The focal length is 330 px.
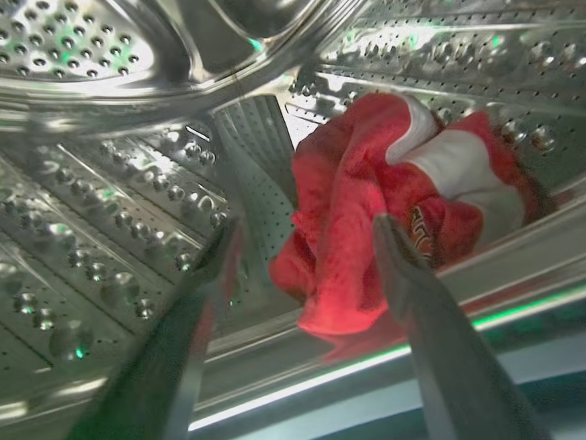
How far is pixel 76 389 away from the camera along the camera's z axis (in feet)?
0.513

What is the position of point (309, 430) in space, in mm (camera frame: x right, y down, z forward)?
(7, 87, 140)

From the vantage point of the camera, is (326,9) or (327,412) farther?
(326,9)

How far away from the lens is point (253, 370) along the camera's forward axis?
15.6 centimetres

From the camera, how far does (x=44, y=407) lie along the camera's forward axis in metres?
0.146

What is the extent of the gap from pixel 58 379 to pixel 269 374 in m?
0.097

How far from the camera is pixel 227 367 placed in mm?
160

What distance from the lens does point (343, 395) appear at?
0.137 metres

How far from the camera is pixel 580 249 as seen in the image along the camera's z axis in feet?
0.334

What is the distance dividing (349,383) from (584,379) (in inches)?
3.13

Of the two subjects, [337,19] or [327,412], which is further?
[337,19]

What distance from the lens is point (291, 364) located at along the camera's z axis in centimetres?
15.2

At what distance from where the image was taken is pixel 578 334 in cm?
9.8

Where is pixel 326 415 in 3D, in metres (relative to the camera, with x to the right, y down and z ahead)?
(0.014, 0.080, 0.139)

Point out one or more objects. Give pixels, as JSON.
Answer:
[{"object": "drum", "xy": [54, 194]}]

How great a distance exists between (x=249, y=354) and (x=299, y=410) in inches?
1.36
